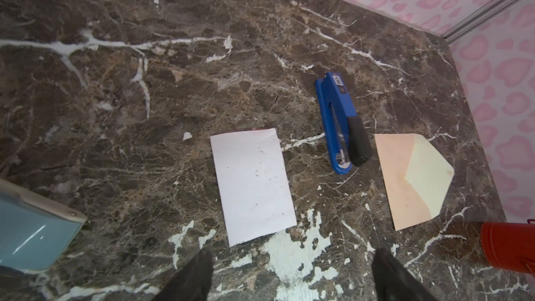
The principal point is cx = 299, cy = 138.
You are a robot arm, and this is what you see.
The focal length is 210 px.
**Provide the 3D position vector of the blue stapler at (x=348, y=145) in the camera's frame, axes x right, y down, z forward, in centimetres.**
(8.2, 0.7, 30.2)

